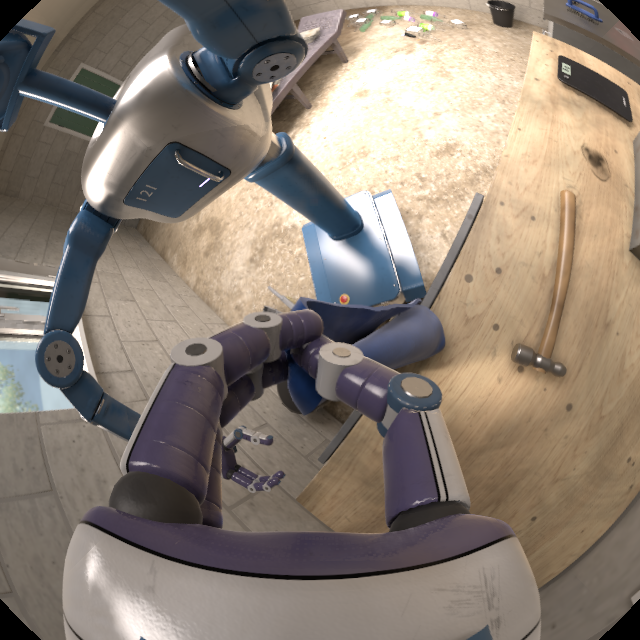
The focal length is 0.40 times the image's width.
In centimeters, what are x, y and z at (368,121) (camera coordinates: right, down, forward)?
(34.0, -139.1, 139.2)

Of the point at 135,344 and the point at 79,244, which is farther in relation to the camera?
the point at 135,344

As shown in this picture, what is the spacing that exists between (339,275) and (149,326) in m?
1.072

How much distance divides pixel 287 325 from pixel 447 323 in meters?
0.336

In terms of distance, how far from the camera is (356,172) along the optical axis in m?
1.421

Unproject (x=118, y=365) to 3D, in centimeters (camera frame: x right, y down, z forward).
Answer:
(-83.4, 18.8, 81.7)

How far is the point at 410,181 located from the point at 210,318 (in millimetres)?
1627

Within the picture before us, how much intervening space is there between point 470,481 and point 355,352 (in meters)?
0.413

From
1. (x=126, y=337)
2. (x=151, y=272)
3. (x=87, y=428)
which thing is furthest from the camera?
(x=151, y=272)

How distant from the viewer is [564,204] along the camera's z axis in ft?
0.814

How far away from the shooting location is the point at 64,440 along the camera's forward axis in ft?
1.323

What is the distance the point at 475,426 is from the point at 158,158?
61.1cm

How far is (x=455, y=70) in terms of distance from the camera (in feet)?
3.499

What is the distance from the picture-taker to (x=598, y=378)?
0.746ft

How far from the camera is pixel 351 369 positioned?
0.095 meters

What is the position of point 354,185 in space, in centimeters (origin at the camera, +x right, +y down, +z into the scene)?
(21.4, -83.3, 142.4)

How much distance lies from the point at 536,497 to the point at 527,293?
0.360 meters

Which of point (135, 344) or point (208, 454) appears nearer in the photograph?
point (208, 454)

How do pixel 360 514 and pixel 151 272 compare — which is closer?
pixel 360 514

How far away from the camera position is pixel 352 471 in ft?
1.374

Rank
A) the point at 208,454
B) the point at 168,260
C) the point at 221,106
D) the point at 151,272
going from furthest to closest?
the point at 168,260 > the point at 151,272 > the point at 221,106 > the point at 208,454

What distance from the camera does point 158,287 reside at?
5.661 feet

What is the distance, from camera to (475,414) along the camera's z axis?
0.332 metres
